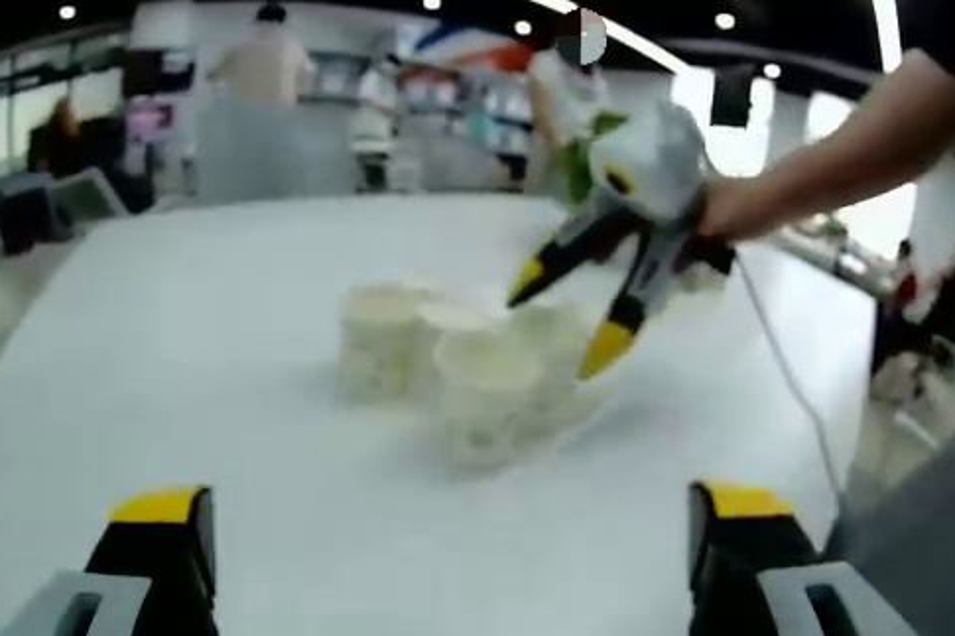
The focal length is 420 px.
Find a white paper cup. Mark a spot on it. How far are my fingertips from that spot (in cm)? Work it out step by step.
Where the fingertips would meet: at (433, 472), depth ≈ 12.4 cm
White paper cup: at (487, 369), depth ≈ 28.2 cm
Forward = object depth - fingertip depth = 28.2 - 12.4 = 15.8 cm
Right of the fingertips ≈ 3.3 cm
Down from the fingertips ≈ -1.1 cm
Straight-line distance = √(forward² + right² + down²) = √(15.8² + 3.3² + (-1.1)²) = 16.2 cm
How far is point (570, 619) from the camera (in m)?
0.184
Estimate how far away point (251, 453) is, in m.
0.275
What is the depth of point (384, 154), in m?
2.732
